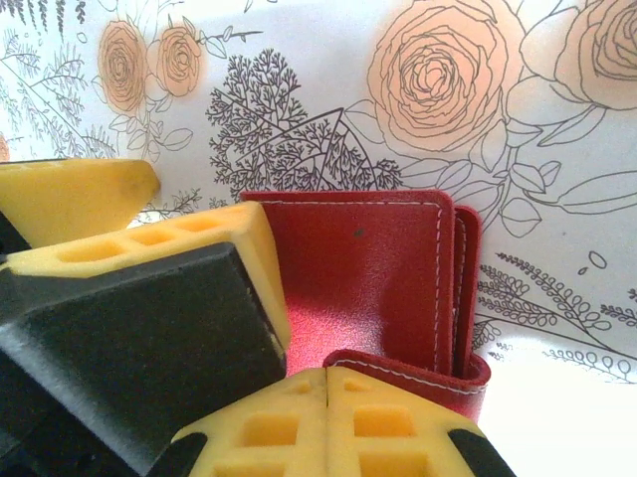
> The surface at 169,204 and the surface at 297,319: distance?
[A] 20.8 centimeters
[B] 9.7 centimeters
[B] 9.7 centimeters
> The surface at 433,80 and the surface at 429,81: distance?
0.1 centimeters
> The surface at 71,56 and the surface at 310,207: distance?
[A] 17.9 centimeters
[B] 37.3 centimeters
[A] 17.9 centimeters
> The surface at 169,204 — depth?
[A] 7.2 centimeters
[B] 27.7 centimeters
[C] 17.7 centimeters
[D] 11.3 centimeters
[C] 17.7 centimeters
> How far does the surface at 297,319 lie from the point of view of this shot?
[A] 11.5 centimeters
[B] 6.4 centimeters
[A] 11.5 centimeters
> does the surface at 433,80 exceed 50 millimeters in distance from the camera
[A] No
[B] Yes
[B] Yes
